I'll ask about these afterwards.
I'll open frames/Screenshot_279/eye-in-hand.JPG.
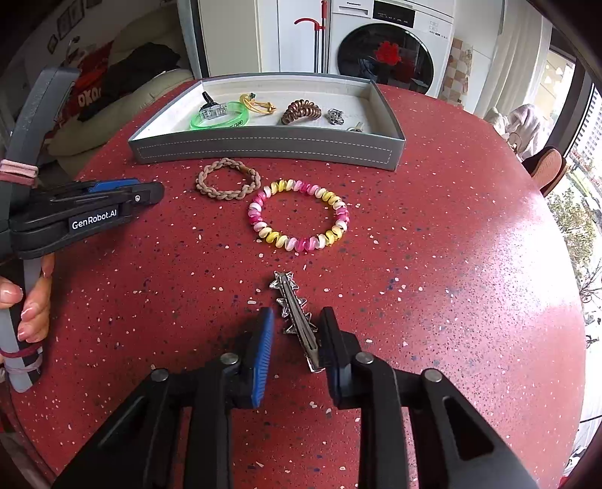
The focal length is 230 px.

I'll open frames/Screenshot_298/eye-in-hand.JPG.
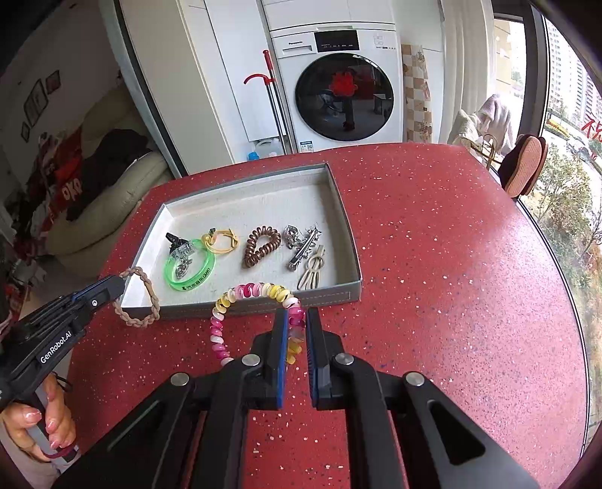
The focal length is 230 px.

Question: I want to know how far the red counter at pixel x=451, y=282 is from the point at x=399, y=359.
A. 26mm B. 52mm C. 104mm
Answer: C

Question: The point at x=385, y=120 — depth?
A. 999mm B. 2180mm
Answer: A

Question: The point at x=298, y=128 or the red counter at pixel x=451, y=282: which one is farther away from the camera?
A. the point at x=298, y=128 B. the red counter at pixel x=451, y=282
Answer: A

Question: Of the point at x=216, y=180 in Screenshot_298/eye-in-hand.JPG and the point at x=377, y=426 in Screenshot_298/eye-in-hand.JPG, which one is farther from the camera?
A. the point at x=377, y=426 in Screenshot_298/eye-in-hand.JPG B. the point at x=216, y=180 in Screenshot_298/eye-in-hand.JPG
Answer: B

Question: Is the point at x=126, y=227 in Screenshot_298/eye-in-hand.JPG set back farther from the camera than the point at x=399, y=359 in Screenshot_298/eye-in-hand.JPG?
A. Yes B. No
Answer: A

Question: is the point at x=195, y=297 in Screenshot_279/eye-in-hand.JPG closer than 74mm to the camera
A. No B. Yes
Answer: A

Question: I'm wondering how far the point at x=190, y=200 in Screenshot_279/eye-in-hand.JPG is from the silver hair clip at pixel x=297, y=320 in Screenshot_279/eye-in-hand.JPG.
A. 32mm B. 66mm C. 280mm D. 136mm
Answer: D

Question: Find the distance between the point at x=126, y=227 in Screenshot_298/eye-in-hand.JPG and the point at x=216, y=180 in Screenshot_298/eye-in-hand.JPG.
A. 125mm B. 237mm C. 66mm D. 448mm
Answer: B

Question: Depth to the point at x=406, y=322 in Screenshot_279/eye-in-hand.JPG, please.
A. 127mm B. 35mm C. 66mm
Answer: A

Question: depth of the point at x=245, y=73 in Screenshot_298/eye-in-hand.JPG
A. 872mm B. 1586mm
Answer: A

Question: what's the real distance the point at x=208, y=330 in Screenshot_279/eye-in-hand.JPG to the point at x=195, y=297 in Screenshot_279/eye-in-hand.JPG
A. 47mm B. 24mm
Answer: B

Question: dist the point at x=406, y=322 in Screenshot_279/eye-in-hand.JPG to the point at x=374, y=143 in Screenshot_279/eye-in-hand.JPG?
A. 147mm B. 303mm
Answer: A

